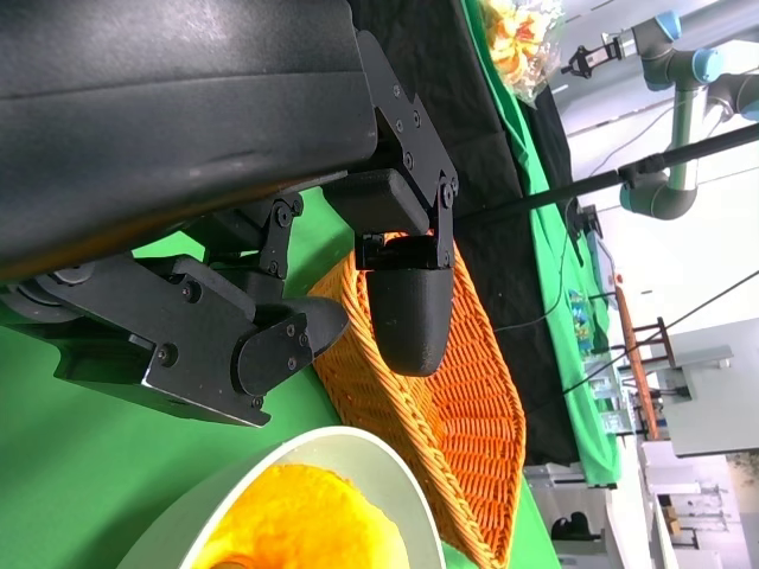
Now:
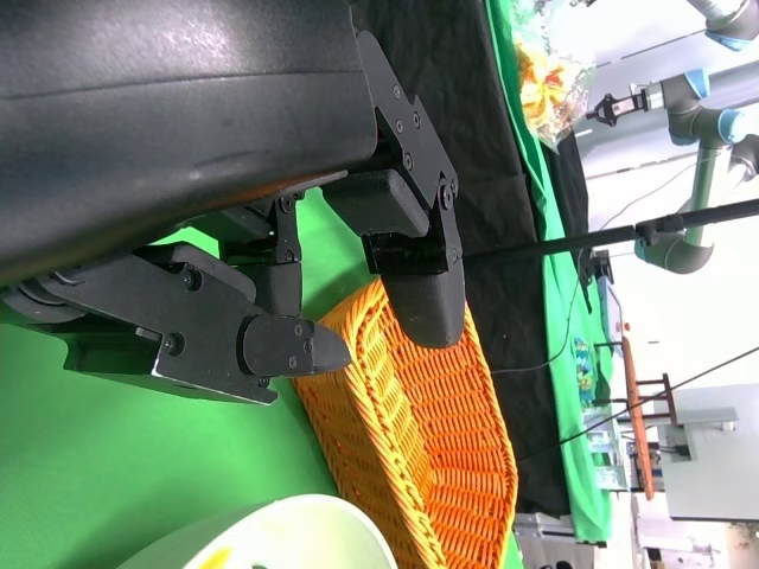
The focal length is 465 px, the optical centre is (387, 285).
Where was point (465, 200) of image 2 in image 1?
hidden
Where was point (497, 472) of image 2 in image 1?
[505, 416]
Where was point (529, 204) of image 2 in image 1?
[512, 160]
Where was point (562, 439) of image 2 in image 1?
[565, 389]
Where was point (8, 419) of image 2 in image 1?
[33, 382]
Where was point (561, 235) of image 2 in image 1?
[545, 188]
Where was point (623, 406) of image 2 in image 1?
[621, 351]
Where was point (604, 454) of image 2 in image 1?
[607, 400]
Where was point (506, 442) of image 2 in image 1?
[511, 387]
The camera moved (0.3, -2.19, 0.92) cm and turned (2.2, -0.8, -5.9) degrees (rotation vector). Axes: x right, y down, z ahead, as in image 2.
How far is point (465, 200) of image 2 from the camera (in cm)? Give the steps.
Same point in image 1: hidden, so can't triangulate
Estimated depth ≈ 80.9 cm
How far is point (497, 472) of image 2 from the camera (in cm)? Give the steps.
Same point in image 1: (505, 416)
Lens distortion: small
With the camera's turn undone = (505, 416) rotated by (-2.2, 0.8, 5.9) degrees = (498, 448)
Parallax in y = 448 - 472 = -24 px
Pixels from centre = 448 - 285 = 163 px
Depth = (focal length · move down - pixels from centre · move ahead) / parallax = (465 · (-2.19) - 163 · 0.92) / (-24) = (-1018.35 - 149.96) / (-24) = -1168.31 / (-24) = 48.7 cm
